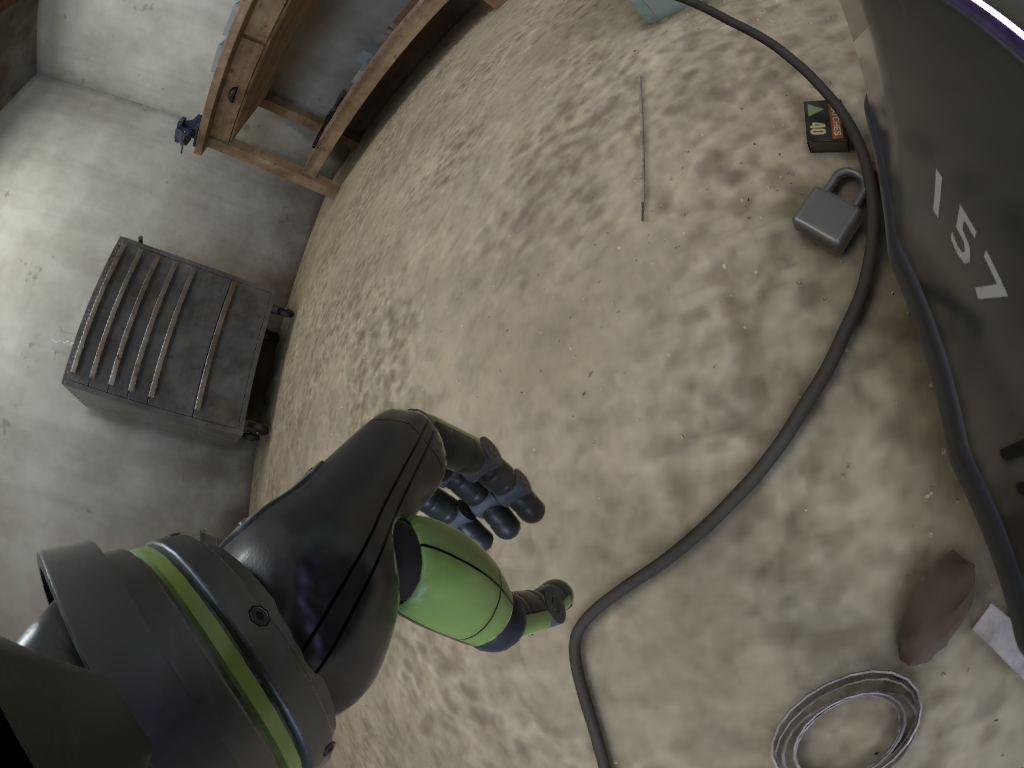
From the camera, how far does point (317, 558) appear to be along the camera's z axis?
0.07 metres

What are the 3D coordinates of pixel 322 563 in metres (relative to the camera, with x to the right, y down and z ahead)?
(-0.037, 0.035, 0.067)

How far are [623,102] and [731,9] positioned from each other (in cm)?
21.8

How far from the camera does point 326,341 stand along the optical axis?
105.3 cm

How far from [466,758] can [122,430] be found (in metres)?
2.04

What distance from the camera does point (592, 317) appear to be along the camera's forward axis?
0.36 m

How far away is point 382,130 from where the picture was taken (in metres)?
1.56

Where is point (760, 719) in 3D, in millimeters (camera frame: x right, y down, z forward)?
(160, 217, 157)

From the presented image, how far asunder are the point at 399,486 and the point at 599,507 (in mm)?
237

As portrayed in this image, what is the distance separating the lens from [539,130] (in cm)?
52.1

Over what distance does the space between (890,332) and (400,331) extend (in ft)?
2.16

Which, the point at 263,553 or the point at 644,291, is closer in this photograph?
the point at 263,553

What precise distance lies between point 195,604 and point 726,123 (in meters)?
0.45

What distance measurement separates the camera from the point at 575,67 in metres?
0.50

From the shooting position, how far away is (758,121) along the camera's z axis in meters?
0.26

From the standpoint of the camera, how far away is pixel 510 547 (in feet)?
1.18

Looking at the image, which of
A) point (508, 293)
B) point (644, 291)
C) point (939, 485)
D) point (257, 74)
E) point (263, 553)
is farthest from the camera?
point (257, 74)

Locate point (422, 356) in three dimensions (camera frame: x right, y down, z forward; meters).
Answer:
(-0.133, -0.041, 0.582)

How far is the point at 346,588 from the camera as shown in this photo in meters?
0.07

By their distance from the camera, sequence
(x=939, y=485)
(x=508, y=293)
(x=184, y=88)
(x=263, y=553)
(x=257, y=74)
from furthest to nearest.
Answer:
(x=184, y=88)
(x=257, y=74)
(x=508, y=293)
(x=939, y=485)
(x=263, y=553)

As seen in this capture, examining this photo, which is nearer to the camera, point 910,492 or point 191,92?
point 910,492

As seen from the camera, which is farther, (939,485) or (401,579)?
(939,485)
